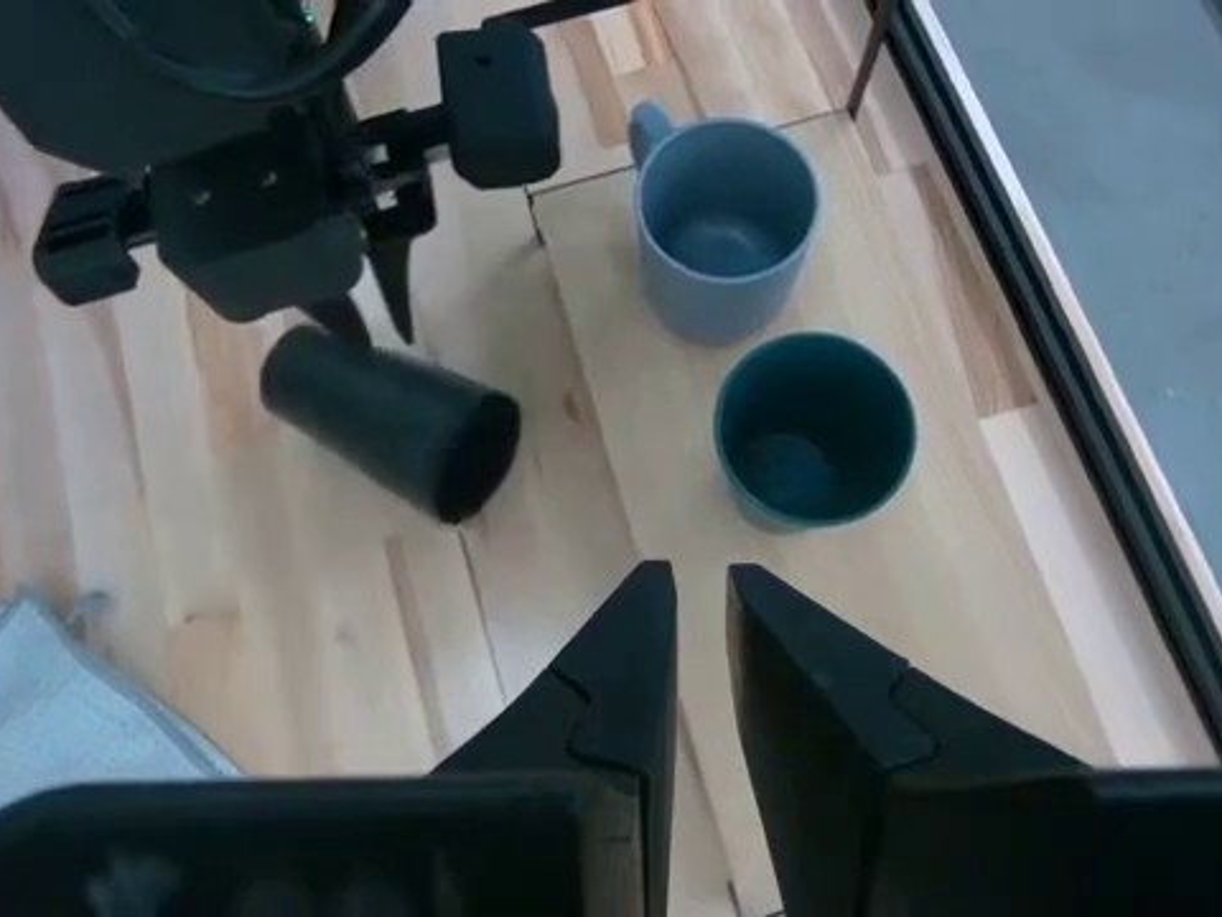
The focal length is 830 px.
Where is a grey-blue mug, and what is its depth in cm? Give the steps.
Position in the image: (726, 194)
Opposite edges: (722, 120), (736, 339)
Size in the image = √((736 - 722)² + (339 - 120)²) = 219 px
Real size ≈ 10.7 cm
Distance = focal length × real size / size in the image = 830 × 10.7 / 219 = 40.6 cm
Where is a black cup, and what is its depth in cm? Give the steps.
Position in the image: (408, 419)
Opposite edges: (277, 345), (504, 475)
Size in the image = √((504 - 277)² + (475 - 345)²) = 262 px
Real size ≈ 13.7 cm
Distance = focal length × real size / size in the image = 830 × 13.7 / 262 = 43.4 cm
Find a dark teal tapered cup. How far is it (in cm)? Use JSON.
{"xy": [815, 411], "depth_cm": 41.3}
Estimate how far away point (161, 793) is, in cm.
3.5
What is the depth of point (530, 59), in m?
0.291
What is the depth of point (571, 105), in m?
0.556
